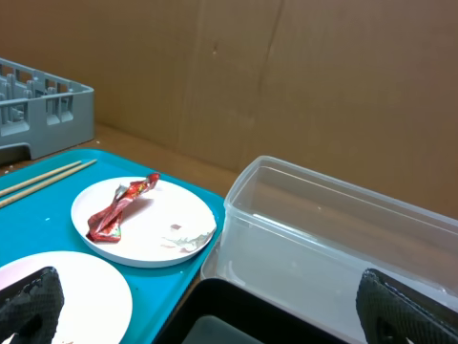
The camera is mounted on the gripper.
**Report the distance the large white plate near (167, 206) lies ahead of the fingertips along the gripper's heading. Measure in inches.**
approximately 12.8 in

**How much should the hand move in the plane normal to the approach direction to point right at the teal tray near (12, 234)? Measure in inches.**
8.8 in left; 5.5 in down

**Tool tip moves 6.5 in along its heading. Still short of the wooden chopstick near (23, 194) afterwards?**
yes

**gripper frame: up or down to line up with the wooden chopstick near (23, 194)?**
down

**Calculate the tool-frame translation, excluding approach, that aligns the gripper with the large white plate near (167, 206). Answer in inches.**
2.5 in left; 6.7 in down

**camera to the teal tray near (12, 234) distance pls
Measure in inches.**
approximately 13.8 in

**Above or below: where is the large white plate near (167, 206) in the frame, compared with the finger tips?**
above

